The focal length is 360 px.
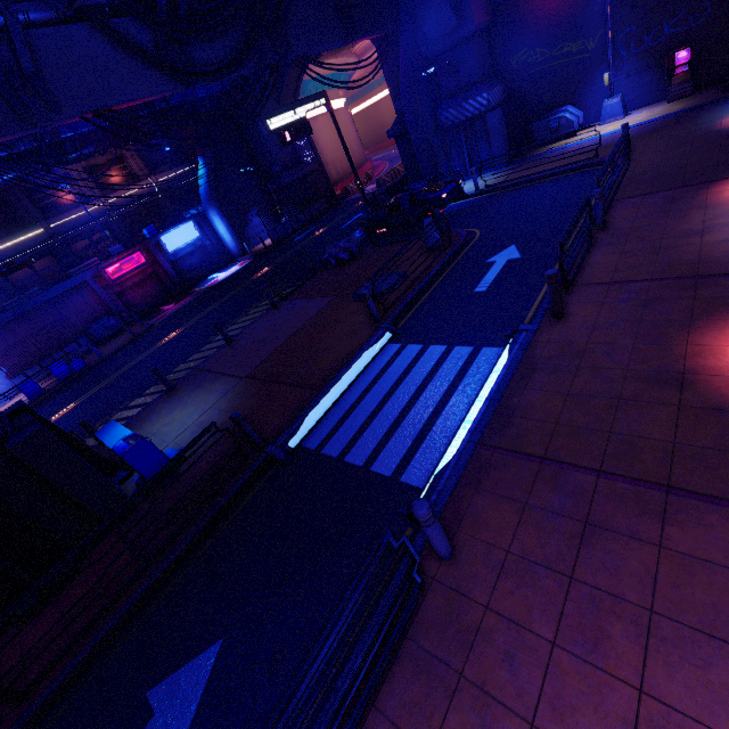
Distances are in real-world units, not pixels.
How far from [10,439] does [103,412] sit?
29.1 ft

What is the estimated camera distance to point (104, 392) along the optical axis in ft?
57.8

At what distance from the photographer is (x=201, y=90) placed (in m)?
26.8

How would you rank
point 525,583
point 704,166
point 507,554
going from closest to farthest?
point 525,583 < point 507,554 < point 704,166

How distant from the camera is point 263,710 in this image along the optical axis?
4.39 metres

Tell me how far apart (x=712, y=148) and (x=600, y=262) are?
7069 mm

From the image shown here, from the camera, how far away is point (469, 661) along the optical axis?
382 cm

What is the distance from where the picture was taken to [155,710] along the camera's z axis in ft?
16.1

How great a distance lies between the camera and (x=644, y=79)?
58.1ft

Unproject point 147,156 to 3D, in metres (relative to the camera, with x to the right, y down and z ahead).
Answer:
(-20.82, -19.94, 34.97)

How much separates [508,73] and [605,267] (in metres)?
18.6

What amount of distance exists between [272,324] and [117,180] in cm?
3045

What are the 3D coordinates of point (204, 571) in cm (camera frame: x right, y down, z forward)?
(-283, 366, 645)

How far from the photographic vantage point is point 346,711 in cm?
390

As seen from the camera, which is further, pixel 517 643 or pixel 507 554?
pixel 507 554

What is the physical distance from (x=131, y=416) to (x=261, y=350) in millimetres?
5636

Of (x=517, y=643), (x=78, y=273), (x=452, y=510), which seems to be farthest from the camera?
(x=78, y=273)

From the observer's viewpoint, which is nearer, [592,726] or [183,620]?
[592,726]

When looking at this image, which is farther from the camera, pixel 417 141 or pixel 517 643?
pixel 417 141

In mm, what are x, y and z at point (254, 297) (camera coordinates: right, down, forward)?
(-6144, -3725, 20375)

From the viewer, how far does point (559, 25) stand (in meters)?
18.2

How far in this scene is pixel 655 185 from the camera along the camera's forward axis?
35.7 ft

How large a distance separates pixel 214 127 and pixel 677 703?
36172 mm
